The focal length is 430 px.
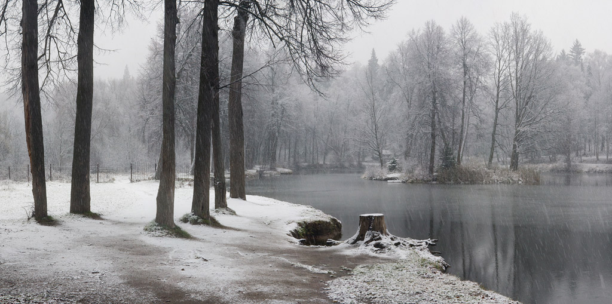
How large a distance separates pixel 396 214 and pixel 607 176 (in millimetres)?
30048

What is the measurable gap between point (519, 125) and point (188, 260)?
34391mm

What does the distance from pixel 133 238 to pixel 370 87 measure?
38.8 metres

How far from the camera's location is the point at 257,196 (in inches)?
667

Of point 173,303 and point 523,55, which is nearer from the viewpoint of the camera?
point 173,303

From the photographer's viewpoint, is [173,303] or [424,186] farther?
[424,186]

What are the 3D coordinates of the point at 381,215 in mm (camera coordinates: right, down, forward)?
(1548, 1308, 8977)

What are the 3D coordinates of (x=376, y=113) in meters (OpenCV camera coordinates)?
(7.25, -4.01, 44.91)

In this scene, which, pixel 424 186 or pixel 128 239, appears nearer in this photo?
pixel 128 239

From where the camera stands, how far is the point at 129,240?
790cm

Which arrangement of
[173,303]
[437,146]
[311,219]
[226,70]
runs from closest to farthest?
[173,303] → [311,219] → [226,70] → [437,146]

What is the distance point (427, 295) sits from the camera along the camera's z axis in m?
5.18

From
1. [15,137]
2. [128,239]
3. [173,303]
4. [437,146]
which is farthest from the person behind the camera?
[15,137]

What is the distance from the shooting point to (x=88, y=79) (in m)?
9.92

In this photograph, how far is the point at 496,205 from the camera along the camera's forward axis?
18562 millimetres

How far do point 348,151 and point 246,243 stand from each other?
53.9 m

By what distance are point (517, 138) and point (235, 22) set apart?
95.3ft

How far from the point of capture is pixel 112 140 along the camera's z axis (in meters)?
46.8

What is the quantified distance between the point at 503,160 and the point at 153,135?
38.3 m

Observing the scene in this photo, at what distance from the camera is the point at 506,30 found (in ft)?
116

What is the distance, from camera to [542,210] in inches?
667

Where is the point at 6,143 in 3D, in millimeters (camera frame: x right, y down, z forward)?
(-23823, -713, 34562)

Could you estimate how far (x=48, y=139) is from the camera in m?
45.5
